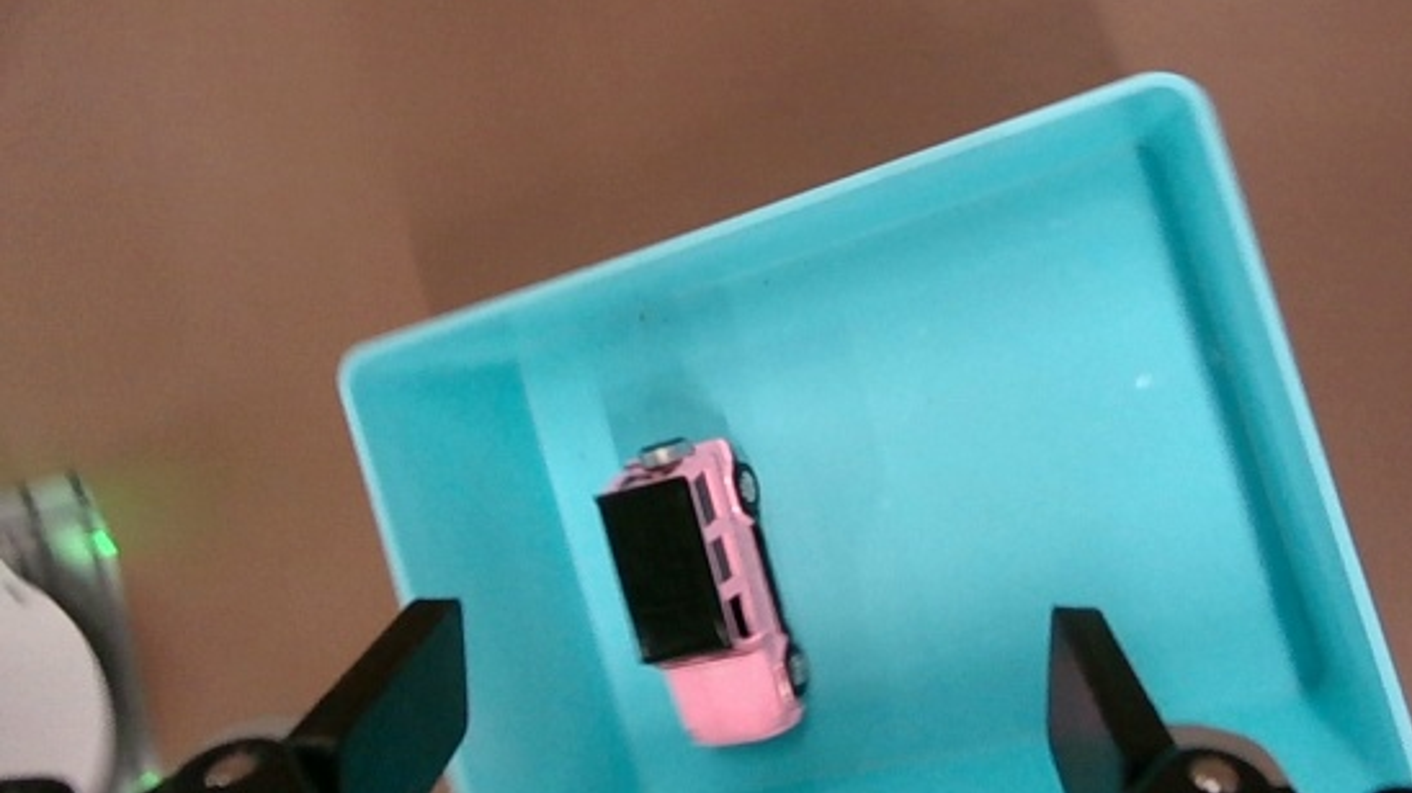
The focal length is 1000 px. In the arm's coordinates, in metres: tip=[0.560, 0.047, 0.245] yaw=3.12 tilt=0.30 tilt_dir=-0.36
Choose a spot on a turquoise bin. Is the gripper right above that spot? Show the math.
Turquoise bin: pixel (993, 361)
Where the gripper would land: (970, 399)
Gap right in the image ≈ 0.010 m
Gap up in the image ≈ 0.016 m
Image right, in the arm's axes = (cos(yaw), sin(yaw)) = (cos(3.12), sin(3.12)) = (-1.000, 0.022)
Image up, in the arm's axes = (-sin(yaw), cos(yaw)) = (-0.022, -1.000)
Move = gap right × image right + gap up × image up = 0.010 × (-1.000, 0.022) + 0.016 × (-0.022, -1.000) = (-0.010, -0.016) m
Goal = tip + move = (0.560, 0.047) + (-0.010, -0.016) = (0.550, 0.031) m
Length of the move = √((-0.010)² + (-0.016)²) = 0.019 m
Lined up (within 0.02 m)? 0.019 < 0.02, so yes
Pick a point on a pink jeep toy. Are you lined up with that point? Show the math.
Pink jeep toy: pixel (678, 511)
Where the gripper would land: (970, 399)
Gap right in the image ≈ -0.105 m
Gap up in the image ≈ -0.038 m
Image right, in the arm's axes = (cos(yaw), sin(yaw)) = (cos(3.12), sin(3.12)) = (-1.000, 0.022)
Image up, in the arm's axes = (-sin(yaw), cos(yaw)) = (-0.022, -1.000)
Move = gap right × image right + gap up × image up = -0.105 × (-1.000, 0.022) + (-0.038) × (-0.022, -1.000) = (0.106, 0.036) m
Goal = tip + move = (0.560, 0.047) + (0.106, 0.036) = (0.666, 0.083) m
Length of the move = √(0.106² + 0.036²) = 0.112 m
Lined up (within 0.02 m)? 0.112 ≥ 0.02, so no
